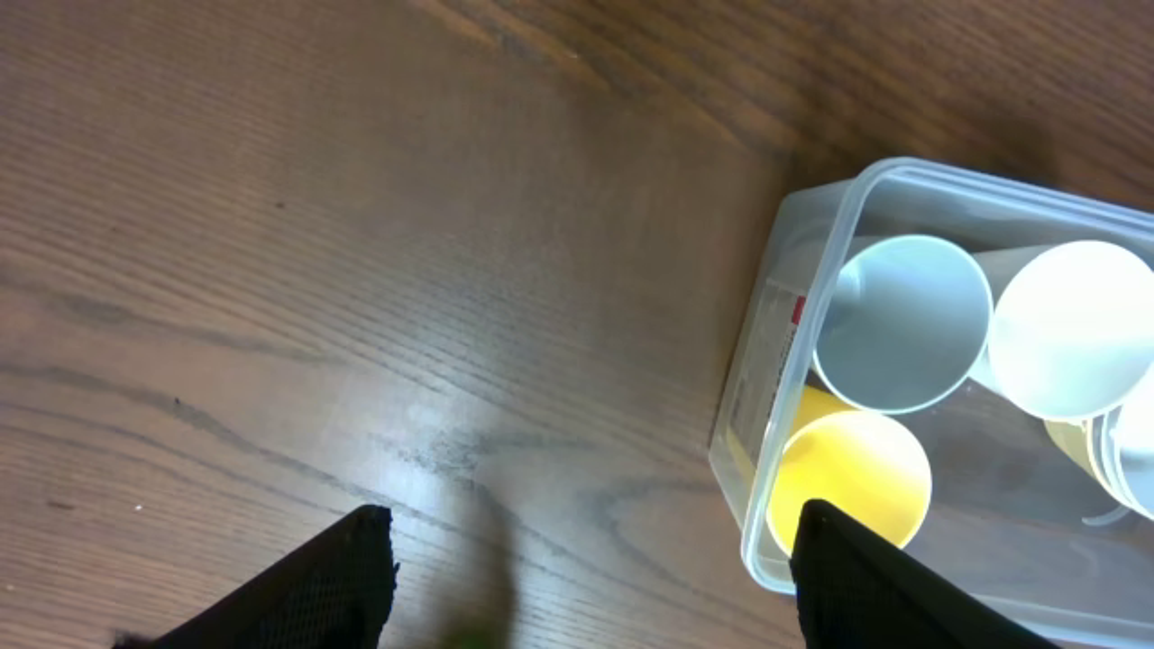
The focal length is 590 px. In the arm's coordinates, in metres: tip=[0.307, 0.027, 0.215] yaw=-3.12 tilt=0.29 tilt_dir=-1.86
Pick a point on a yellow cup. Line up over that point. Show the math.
Yellow cup: pixel (855, 466)
Going straight down, the gripper lands at: (543, 311)
Gap right in the picture ≈ 0.148 m
Gap up in the picture ≈ -0.066 m
Picture right, in the arm's axes = (cos(yaw), sin(yaw)) = (cos(-3.12), sin(-3.12)) = (-1.000, -0.022)
Picture up, in the arm's axes = (-sin(yaw), cos(yaw)) = (0.022, -1.000)
Move = gap right · picture right + gap up · picture up = 0.148 · (-1.000, -0.022) + (-0.066) · (0.022, -1.000) = (-0.149, 0.063) m
New position = tip + move = (0.307, 0.027) + (-0.149, 0.063) = (0.158, 0.090) m
Distance to move = √((-0.149)² + 0.063²) = 0.162 m
Lined up to begin with (within 0.02 m)? 0.162 ≥ 0.02, so no
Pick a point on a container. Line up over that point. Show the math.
Container: pixel (1016, 539)
Going straight down, the gripper lands at: (543, 311)
Gap right in the picture ≈ 0.302 m
Gap up in the picture ≈ -0.151 m
Picture right, in the arm's axes = (cos(yaw), sin(yaw)) = (cos(-3.12), sin(-3.12)) = (-1.000, -0.022)
Picture up, in the arm's axes = (-sin(yaw), cos(yaw)) = (0.022, -1.000)
Move = gap right · picture right + gap up · picture up = 0.302 · (-1.000, -0.022) + (-0.151) · (0.022, -1.000) = (-0.305, 0.144) m
New position = tip + move = (0.307, 0.027) + (-0.305, 0.144) = (0.002, 0.171) m
Distance to move = √((-0.305)² + 0.144²) = 0.337 m
Lined up to begin with (within 0.02 m)? 0.337 ≥ 0.02, so no
